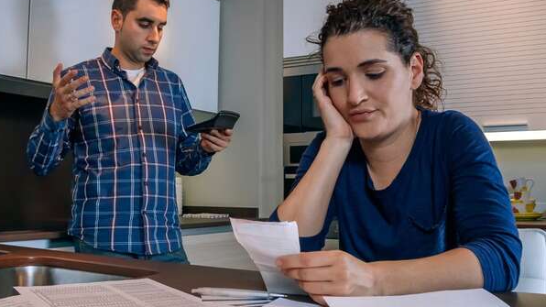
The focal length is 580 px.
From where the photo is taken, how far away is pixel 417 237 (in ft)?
3.85

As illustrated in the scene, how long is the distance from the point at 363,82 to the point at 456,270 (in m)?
0.48

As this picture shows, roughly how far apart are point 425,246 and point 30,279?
0.81m

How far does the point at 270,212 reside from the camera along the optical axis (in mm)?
3296

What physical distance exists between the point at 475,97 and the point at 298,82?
0.93 m

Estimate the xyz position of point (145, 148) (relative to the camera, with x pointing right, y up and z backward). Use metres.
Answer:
(-0.45, 0.02, -2.04)

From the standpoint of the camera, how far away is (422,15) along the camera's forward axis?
117 inches

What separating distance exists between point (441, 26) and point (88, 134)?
1.84 meters

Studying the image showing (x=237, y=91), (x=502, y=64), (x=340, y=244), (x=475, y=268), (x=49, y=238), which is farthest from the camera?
(x=237, y=91)

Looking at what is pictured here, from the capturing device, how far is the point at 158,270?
3.64ft

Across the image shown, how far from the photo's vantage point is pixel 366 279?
2.69 feet

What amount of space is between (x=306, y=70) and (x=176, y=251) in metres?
1.48

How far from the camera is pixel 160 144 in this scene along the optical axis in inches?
82.7

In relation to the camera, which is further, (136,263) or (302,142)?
(302,142)

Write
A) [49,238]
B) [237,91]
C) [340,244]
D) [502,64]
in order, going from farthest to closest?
1. [237,91]
2. [502,64]
3. [49,238]
4. [340,244]

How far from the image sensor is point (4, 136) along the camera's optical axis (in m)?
2.42

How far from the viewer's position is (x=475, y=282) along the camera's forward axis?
0.90m

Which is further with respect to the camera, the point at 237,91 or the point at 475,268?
the point at 237,91

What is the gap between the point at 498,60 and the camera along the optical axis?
2.76m

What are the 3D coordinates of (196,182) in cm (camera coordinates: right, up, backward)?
(-46, -18, -347)

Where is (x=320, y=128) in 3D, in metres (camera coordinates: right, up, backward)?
(0.26, 0.13, -3.14)

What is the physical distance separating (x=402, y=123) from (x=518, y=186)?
1.92 m
